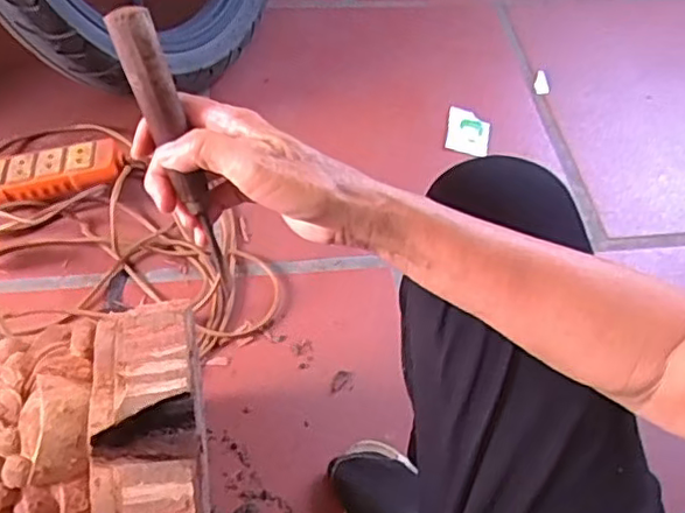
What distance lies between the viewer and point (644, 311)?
1.333 ft

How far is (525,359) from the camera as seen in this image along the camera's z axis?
44.2 cm

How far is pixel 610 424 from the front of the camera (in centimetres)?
45.1

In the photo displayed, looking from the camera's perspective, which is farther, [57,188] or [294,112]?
[294,112]

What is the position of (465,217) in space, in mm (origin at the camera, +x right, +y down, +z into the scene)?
(71, -23, 406)

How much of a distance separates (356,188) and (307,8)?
83.1cm

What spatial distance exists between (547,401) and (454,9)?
3.115 feet

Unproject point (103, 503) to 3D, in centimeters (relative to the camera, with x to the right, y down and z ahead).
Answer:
(-14.9, 15.4, 41.7)

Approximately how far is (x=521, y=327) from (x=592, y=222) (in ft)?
2.023

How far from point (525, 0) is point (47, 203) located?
0.923 meters

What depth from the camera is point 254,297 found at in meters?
0.831

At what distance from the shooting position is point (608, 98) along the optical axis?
1125mm

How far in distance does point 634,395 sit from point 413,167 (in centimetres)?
62.4

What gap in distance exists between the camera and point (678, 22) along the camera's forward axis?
4.228ft

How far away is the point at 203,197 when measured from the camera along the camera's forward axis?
40.1 centimetres

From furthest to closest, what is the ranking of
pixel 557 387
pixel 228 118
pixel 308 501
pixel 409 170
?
pixel 409 170 → pixel 308 501 → pixel 557 387 → pixel 228 118

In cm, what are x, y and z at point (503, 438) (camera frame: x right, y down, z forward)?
(10.5, 12.0, 45.7)

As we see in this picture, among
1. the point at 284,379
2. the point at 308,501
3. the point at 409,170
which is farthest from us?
the point at 409,170

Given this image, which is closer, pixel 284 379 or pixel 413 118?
pixel 284 379

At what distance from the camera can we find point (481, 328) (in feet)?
1.454

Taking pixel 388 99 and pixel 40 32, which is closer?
pixel 40 32

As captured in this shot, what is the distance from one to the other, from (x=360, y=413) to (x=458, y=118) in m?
0.494

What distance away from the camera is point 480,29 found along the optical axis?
1205 mm
